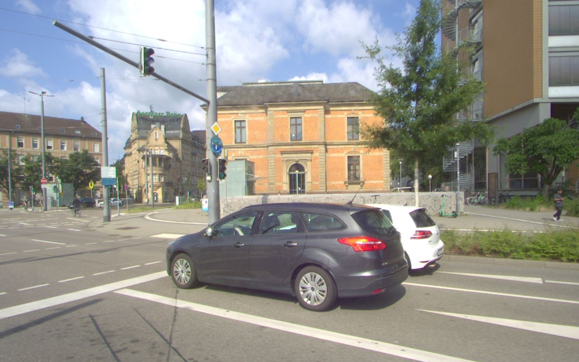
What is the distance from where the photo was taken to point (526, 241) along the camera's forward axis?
27.8 feet

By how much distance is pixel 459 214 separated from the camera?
19.6 m

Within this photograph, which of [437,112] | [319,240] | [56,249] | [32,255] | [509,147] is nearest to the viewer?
[319,240]

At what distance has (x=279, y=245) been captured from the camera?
5.18 m

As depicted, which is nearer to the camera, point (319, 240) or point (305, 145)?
point (319, 240)

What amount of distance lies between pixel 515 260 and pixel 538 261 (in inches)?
18.9

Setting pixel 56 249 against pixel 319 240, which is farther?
pixel 56 249

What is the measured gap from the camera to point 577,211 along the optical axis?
1814 cm

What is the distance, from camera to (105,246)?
12637mm

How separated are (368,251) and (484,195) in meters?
31.8

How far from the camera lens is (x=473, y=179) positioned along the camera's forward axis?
112ft

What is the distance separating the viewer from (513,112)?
96.0 feet

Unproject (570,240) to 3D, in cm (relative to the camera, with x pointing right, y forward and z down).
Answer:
(653, 812, 132)

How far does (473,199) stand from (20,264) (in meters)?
32.4

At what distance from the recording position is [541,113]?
26.1 metres

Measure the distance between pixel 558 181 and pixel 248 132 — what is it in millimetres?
29065

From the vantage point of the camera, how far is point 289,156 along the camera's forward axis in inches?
1509

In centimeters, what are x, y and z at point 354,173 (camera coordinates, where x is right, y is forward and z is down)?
(802, 4381, -89)

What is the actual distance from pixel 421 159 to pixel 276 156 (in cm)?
2821

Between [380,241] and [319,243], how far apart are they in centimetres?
84

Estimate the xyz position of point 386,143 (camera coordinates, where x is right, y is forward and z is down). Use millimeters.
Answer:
(2676, 9852, -988)

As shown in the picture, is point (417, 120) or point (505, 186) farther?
point (505, 186)

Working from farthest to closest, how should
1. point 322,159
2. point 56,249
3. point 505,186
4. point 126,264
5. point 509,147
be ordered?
point 322,159
point 505,186
point 509,147
point 56,249
point 126,264
